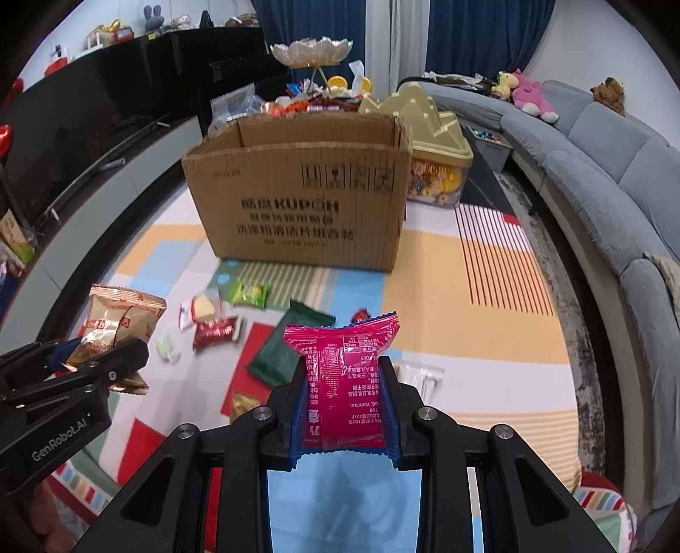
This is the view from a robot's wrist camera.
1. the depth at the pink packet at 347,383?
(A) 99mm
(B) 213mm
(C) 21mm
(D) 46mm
(A)
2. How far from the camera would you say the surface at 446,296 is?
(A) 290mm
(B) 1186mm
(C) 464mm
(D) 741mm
(A)
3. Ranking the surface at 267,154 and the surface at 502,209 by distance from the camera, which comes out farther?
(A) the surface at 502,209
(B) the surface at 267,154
(A)
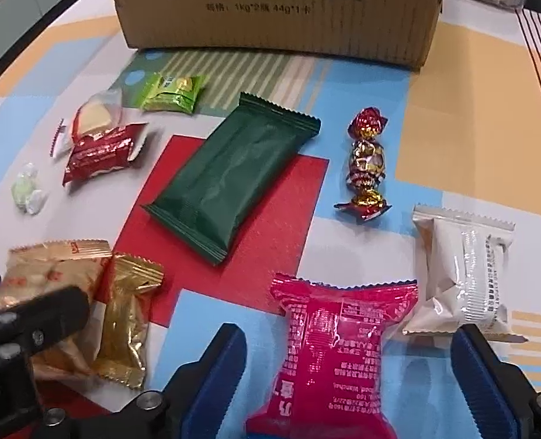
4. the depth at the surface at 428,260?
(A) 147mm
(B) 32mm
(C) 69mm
(A)
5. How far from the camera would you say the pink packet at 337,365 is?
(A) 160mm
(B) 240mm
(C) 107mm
(C)
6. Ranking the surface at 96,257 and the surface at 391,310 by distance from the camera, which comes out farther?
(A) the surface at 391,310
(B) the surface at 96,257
(B)
